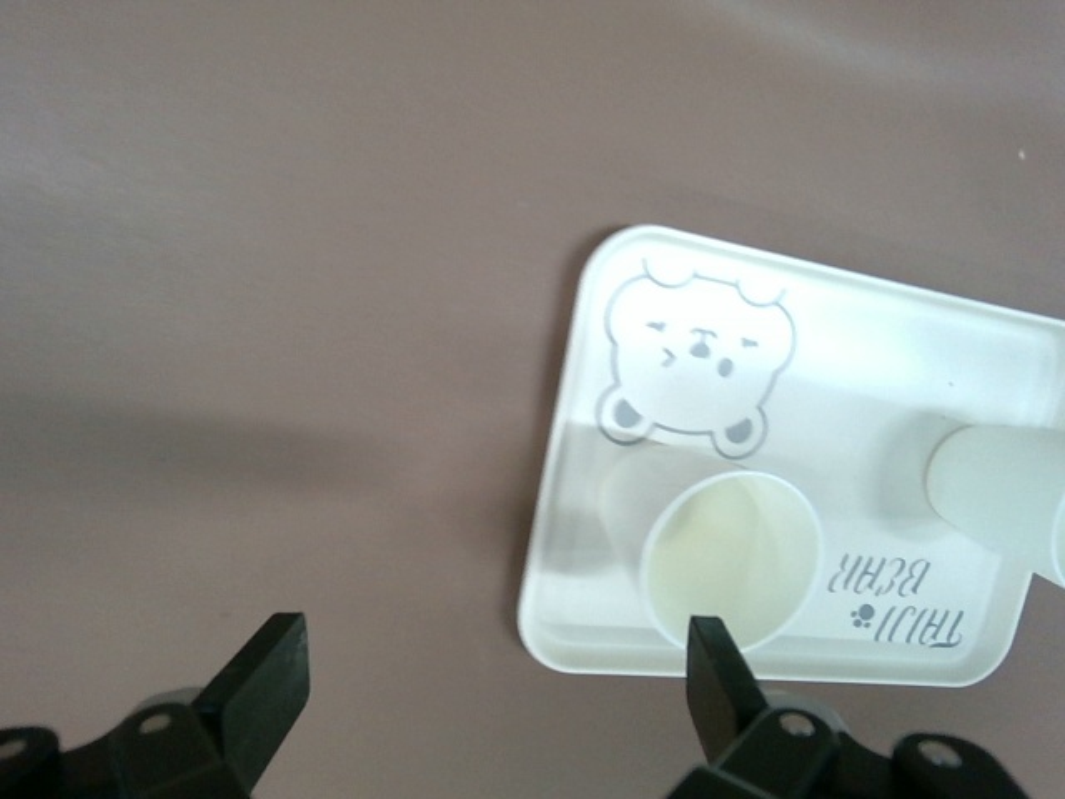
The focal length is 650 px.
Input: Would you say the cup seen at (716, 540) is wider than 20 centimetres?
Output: No
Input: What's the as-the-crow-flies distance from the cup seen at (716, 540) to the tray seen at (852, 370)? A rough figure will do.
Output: 11 centimetres
